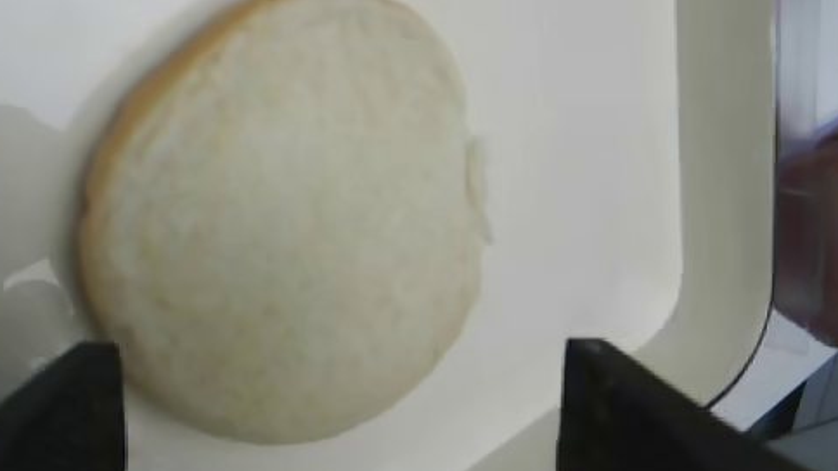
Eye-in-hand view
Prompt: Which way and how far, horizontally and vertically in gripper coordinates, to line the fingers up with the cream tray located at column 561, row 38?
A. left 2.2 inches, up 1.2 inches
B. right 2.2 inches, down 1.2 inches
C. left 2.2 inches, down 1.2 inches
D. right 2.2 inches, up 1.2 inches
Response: D.

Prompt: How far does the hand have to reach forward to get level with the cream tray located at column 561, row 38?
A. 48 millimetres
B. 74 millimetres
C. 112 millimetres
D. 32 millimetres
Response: C.

